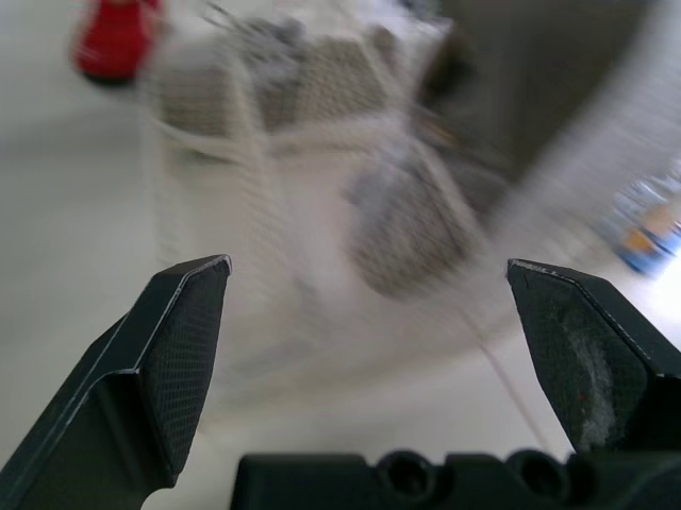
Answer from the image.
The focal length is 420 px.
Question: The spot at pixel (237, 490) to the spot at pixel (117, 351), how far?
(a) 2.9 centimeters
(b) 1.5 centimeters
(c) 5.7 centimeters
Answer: a

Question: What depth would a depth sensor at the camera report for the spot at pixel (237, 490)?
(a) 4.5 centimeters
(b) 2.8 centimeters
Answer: a

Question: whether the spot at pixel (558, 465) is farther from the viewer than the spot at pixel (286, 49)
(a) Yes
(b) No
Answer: b

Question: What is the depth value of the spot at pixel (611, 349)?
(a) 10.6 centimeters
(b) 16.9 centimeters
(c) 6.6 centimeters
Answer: c

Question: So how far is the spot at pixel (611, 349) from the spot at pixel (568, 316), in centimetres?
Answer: 1.2 centimeters

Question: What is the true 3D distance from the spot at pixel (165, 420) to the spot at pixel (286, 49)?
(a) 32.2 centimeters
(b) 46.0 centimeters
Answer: a

